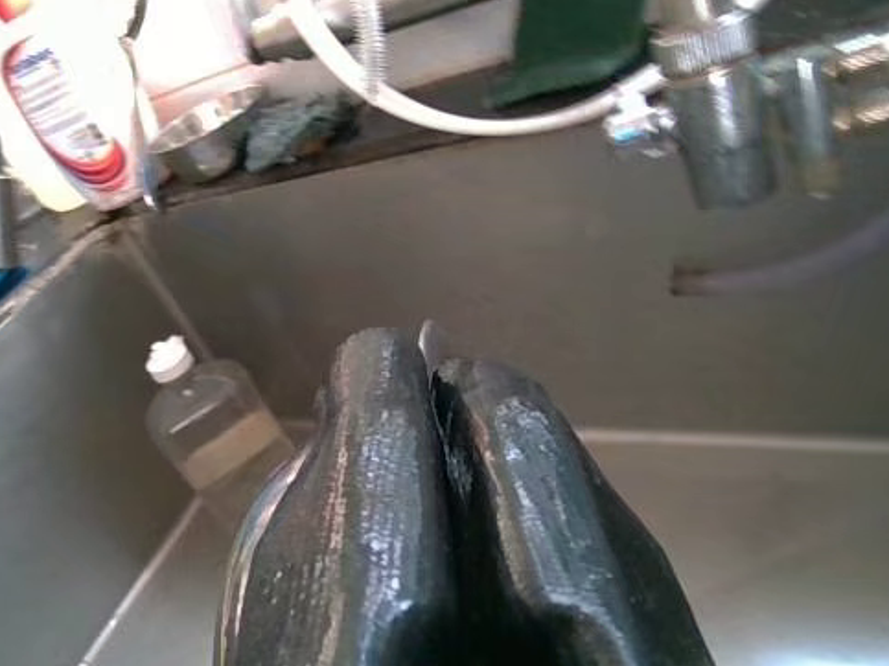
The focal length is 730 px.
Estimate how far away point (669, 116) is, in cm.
21.0
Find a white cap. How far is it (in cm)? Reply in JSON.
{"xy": [172, 357], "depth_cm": 47.2}
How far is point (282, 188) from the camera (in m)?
0.452
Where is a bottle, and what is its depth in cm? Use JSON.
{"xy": [208, 418], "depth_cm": 49.2}
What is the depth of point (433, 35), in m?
0.397
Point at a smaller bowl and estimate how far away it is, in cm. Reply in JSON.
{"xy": [199, 146], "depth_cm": 48.1}
